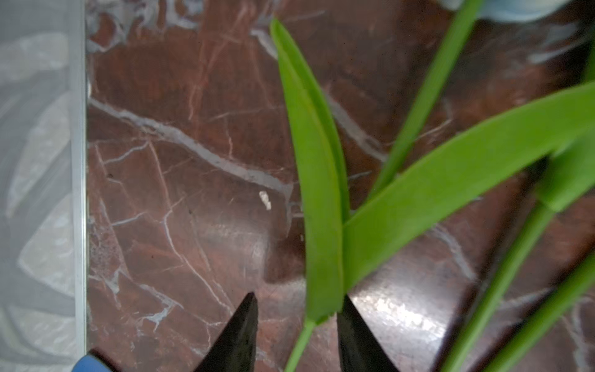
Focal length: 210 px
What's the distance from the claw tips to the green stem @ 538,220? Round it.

About 0.10 meters

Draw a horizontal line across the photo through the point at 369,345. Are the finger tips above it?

Yes

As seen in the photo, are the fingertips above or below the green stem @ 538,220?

Below

